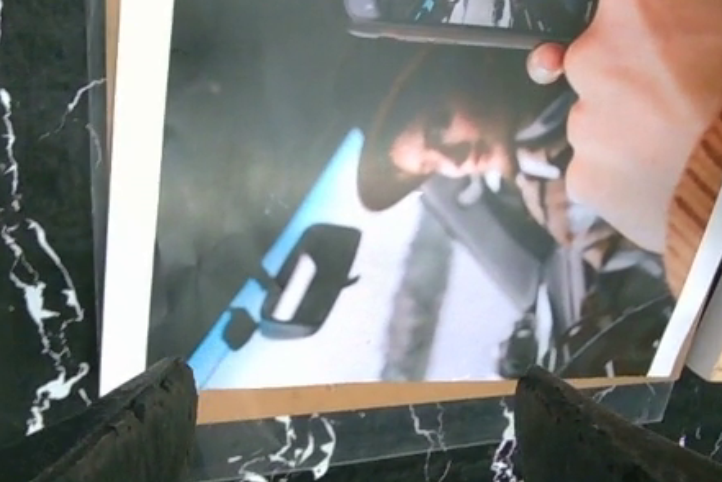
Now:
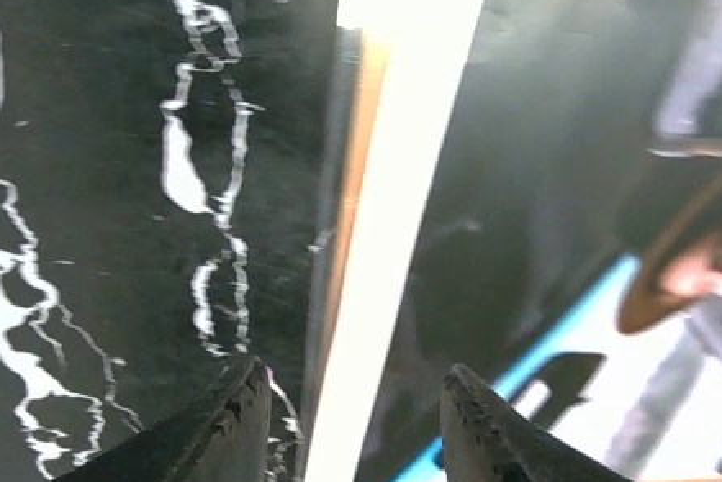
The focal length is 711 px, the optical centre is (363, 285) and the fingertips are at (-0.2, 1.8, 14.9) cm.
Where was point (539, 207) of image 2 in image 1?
[268, 75]
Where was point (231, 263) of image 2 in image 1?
[0, 114]
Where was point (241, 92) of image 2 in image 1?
out of view
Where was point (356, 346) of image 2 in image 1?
[128, 209]
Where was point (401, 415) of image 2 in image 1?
[185, 283]
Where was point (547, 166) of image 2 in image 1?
[267, 37]
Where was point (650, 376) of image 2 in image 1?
[405, 257]
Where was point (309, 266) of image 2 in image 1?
[67, 123]
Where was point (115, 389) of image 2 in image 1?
out of view
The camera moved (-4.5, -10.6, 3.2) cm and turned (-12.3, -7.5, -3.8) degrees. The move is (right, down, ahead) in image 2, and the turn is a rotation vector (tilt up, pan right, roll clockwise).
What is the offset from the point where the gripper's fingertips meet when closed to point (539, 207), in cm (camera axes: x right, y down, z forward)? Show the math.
Same point in image 1: (268, 75)
Lens distortion: small
Corrected for the turn = (268, 75) rotated by (12.3, 7.5, 3.8) degrees = (378, -106)
Shift in y = -106 - 207 = -313 px
Pixels from centre = -106 - 285 = -391 px
Depth = (focal length * move down - pixels from centre * move ahead) / shift = (711 * (-10.6) - (-391) * 3.2) / (-313) = (-7536.6 - (-1251.2)) / (-313) = -6285.4 / (-313) = 20.1 cm
Right of the camera = (x - centre x) * depth / focal length = (539 - 363) * 20.1 / 711 = 5.0 cm
Down from the camera = (y - centre y) * depth / focal length = (207 - 285) * 20.1 / 711 = -2.2 cm
From the fingertips = (right, down, depth) - fingertips = (5.0, -2.2, 20.1) - (-0.2, 1.8, 14.9) = (5.2, -4.0, 5.2) cm
Between the fingers? no
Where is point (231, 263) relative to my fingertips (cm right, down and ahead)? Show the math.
Same point in image 1: (0, 114)
Lens distortion: small
Corrected for the turn = (0, 114) rotated by (12.3, 7.5, 3.8) degrees = (104, -66)
Shift in y = -66 - 263 = -329 px
Pixels from centre = -66 - 285 = -351 px
Depth = (focal length * move down - pixels from centre * move ahead) / shift = (711 * (-10.6) - (-351) * 3.2) / (-329) = (-7536.6 - (-1123.2)) / (-329) = -6413.4 / (-329) = 19.5 cm
Right of the camera = (x - centre x) * depth / focal length = (231 - 363) * 19.5 / 711 = -3.6 cm
Down from the camera = (y - centre y) * depth / focal length = (263 - 285) * 19.5 / 711 = -0.6 cm
From the fingertips = (right, down, depth) - fingertips = (-3.6, -0.6, 19.5) - (-0.2, 1.8, 14.9) = (-3.4, -2.4, 4.6) cm
Between the fingers? no
